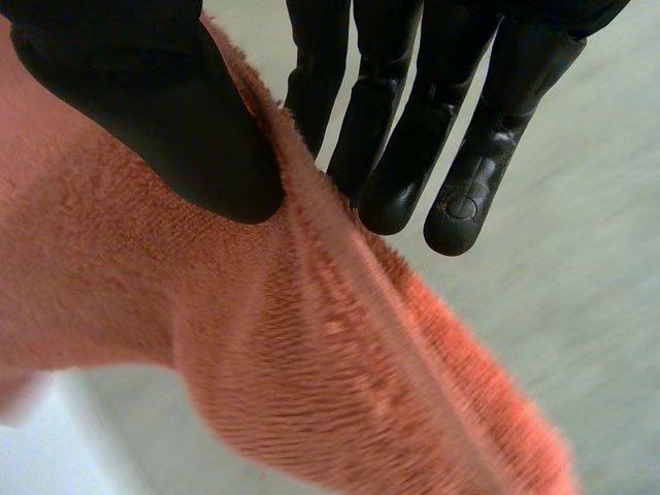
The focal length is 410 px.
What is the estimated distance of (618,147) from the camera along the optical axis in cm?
53.2

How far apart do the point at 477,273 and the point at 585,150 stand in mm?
217

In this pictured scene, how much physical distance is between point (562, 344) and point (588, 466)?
160mm

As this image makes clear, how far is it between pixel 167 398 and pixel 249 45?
51.6cm

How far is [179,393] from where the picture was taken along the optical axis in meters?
0.592

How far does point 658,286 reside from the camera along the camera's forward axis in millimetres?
524

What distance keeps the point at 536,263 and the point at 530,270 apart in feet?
0.041

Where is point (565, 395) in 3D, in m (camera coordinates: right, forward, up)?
(0.318, 0.534, -0.201)

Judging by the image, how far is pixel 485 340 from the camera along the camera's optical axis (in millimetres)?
547

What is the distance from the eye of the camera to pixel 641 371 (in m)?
0.524

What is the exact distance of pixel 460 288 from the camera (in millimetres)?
552

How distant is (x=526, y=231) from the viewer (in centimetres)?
54.4

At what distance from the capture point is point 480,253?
0.551 m

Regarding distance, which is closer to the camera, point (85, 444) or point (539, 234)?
point (85, 444)

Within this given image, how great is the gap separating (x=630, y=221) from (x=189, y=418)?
2.177 ft

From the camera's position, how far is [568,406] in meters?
0.533

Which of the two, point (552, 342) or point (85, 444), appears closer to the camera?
point (85, 444)

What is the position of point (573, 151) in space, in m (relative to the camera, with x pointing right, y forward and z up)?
(0.331, 0.539, 0.125)

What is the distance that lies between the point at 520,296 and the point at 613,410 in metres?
0.188

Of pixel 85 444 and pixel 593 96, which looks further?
pixel 593 96

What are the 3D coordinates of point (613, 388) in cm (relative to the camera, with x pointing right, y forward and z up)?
(37.6, 52.8, -18.9)
